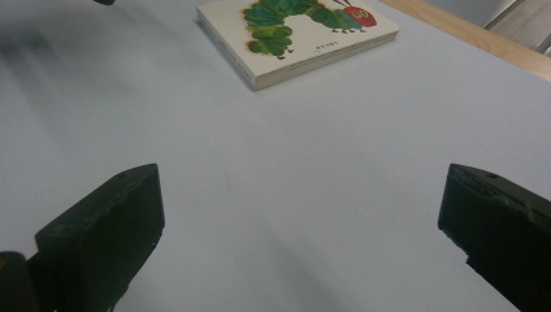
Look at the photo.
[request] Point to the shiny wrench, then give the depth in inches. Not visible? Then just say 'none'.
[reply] none
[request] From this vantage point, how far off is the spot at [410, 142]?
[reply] approximately 8.7 inches
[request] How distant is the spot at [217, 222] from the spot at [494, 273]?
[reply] approximately 5.4 inches
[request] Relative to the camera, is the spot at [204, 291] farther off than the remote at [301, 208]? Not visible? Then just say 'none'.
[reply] none
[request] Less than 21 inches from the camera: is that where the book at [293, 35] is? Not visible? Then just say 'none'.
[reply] yep
